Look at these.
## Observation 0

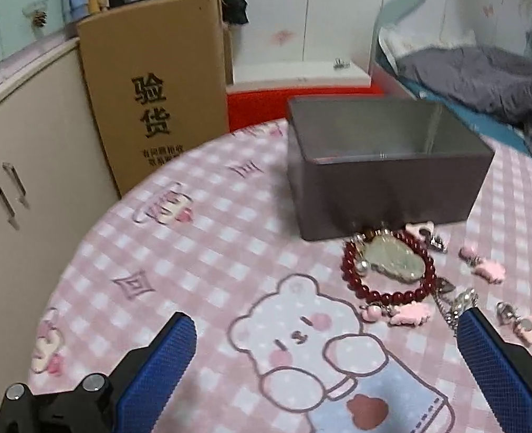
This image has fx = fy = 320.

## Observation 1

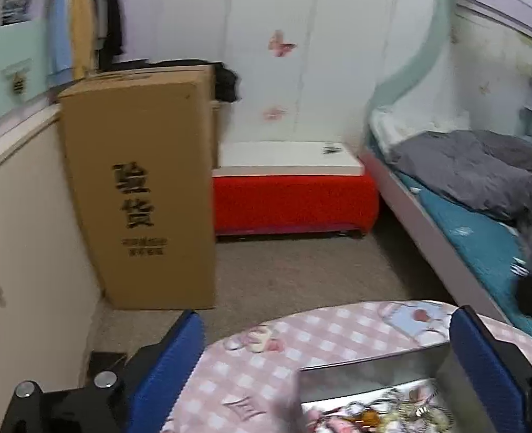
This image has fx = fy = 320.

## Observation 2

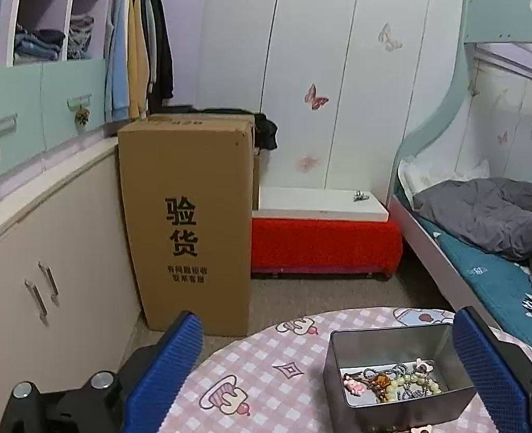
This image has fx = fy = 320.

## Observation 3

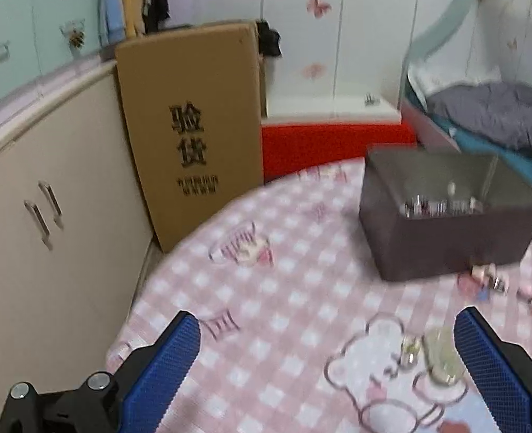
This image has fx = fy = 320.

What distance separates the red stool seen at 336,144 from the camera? 142.6cm
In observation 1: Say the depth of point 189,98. 79.0cm
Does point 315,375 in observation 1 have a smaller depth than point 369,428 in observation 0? no
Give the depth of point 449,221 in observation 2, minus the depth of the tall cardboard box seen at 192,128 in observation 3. 25.9cm
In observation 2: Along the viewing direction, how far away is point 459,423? 24.8cm
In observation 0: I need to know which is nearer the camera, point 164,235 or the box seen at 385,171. the box seen at 385,171
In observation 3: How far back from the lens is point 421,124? 139.6cm
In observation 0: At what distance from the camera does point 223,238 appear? 23.6cm
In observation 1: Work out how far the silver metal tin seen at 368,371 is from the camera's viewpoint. 21.8cm
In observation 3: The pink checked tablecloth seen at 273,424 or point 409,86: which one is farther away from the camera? point 409,86
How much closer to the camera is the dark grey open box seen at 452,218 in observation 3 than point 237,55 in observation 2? 129.0cm
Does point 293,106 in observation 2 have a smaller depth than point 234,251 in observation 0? no
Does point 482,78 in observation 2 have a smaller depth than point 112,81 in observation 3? no
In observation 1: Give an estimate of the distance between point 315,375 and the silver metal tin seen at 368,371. 4.3cm
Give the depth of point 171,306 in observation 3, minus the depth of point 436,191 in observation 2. -120.2cm
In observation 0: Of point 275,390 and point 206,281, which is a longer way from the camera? point 206,281
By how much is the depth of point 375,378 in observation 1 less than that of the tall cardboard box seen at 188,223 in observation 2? 85.0cm
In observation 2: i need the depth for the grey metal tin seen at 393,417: 23.5cm
